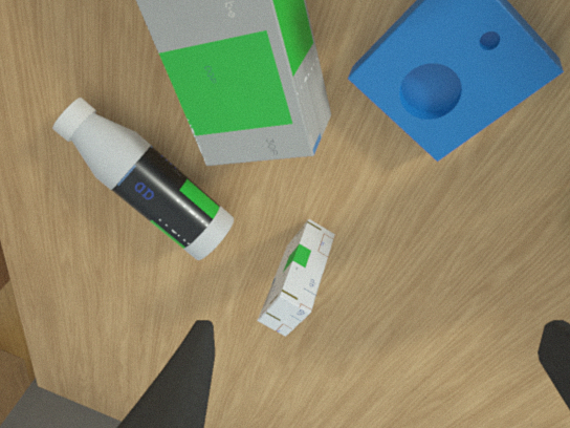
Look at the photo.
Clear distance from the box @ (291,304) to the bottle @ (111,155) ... 49mm
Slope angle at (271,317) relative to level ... 1 degree
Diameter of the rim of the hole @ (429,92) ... 32mm
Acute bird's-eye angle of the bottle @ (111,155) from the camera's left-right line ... 43 degrees
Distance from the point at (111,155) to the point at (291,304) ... 162mm
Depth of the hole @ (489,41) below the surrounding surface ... 5mm
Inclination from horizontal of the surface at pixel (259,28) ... 0 degrees
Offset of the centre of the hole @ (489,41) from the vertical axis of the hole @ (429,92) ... 37mm
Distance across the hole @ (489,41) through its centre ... 9mm
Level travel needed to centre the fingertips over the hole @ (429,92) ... 19mm
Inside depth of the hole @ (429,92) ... 9mm
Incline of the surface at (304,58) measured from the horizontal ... 90 degrees
